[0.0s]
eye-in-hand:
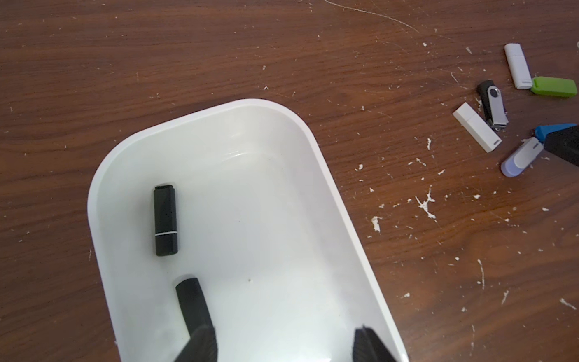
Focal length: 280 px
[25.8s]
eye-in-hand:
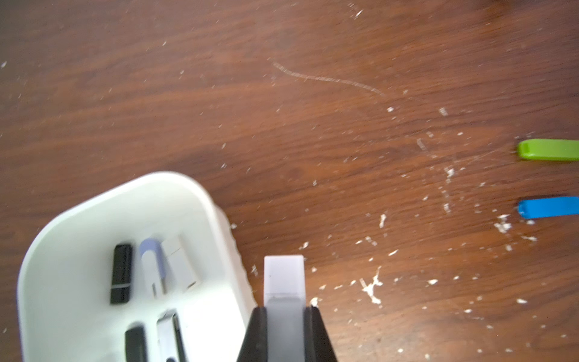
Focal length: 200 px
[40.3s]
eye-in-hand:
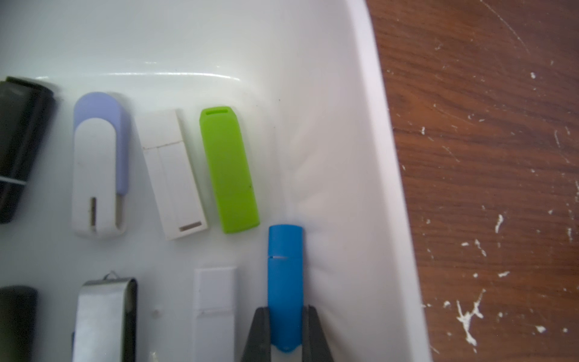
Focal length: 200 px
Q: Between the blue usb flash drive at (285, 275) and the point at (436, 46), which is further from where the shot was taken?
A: the point at (436, 46)
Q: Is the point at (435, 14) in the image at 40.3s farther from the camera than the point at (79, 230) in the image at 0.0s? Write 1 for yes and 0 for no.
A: 0
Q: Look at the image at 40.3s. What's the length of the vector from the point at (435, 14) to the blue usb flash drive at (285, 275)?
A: about 20.5 cm
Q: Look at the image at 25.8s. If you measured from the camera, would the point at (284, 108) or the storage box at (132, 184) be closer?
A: the storage box at (132, 184)
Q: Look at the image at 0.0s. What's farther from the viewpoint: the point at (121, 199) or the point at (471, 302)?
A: the point at (471, 302)
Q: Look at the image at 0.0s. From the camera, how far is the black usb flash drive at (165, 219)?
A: about 24.0 cm
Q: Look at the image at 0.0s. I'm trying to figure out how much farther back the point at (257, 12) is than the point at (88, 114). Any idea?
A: about 5.3 cm
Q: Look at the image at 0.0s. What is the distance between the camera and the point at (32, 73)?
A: about 26.4 cm
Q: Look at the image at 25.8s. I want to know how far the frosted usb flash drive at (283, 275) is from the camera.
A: about 9.1 cm
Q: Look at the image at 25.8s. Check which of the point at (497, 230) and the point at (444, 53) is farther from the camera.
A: the point at (444, 53)
